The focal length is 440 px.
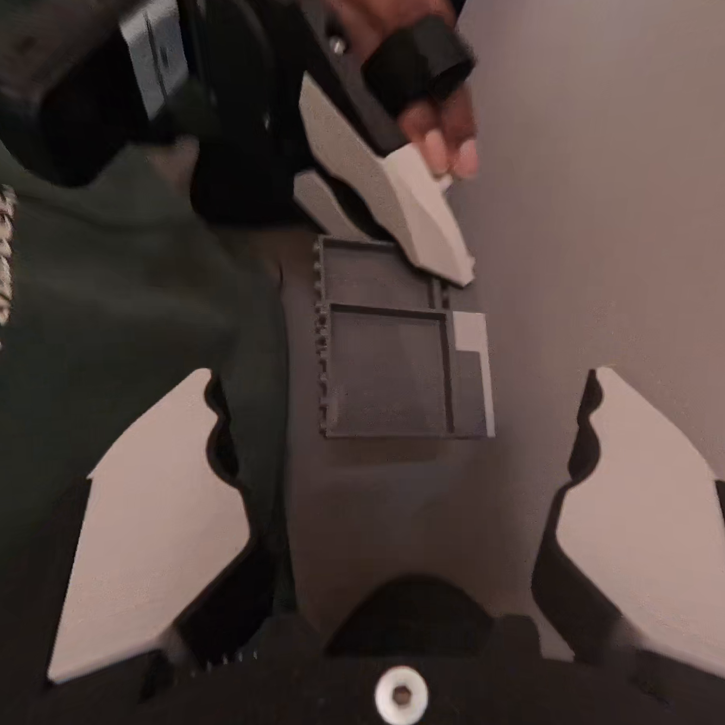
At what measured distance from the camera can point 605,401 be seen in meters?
0.100

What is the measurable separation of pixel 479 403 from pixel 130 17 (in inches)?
7.14

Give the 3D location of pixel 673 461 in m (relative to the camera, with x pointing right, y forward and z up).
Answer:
(0.063, 0.081, -0.020)

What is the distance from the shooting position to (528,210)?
0.819 ft

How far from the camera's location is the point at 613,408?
9.7cm

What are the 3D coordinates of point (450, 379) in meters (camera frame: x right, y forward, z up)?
(0.033, 0.158, -0.007)

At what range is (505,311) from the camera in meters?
0.242

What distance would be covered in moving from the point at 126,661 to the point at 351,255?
0.145m

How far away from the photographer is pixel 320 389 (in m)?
0.151

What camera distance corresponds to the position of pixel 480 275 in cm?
25.5

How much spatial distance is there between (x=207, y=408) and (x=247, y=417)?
6.97 inches

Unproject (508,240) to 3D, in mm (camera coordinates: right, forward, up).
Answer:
(85, 251, 70)

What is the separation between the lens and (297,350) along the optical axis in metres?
0.313

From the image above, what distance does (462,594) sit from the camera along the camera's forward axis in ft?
0.693

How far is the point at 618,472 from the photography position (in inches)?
3.14

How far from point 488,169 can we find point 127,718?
0.291 metres

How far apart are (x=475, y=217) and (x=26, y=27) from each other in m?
0.207
